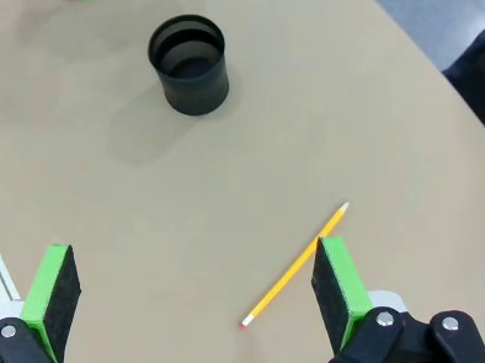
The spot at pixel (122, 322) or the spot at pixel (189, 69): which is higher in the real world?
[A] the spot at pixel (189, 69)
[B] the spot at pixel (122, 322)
A
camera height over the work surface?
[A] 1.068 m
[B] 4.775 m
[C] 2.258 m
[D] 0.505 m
D
